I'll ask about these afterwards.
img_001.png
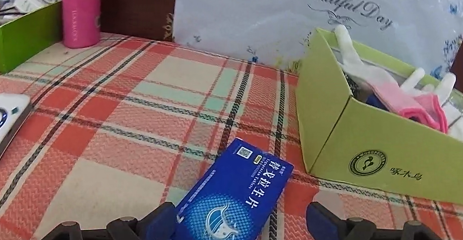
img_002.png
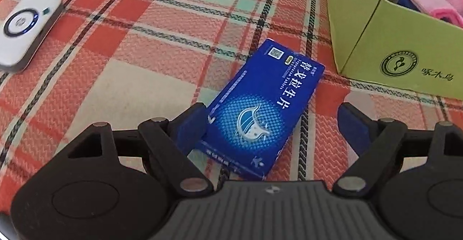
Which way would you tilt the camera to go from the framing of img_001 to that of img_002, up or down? down
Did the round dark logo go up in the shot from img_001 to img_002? yes
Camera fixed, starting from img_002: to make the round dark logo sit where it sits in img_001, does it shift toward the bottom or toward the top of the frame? toward the bottom
